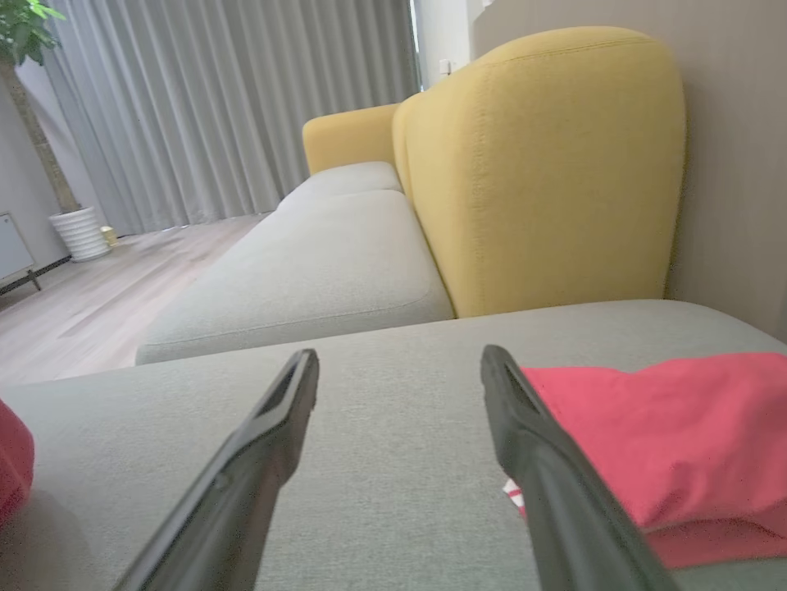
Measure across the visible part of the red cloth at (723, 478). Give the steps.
Physical size ≈ 12.4 cm
Opposite edges: (714, 356), (729, 560)
Size in the image = √((729 - 714)² + (560 - 356)²) = 205 px
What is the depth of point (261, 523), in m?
0.07
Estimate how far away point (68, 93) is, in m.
3.28
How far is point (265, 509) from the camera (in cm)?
7.3
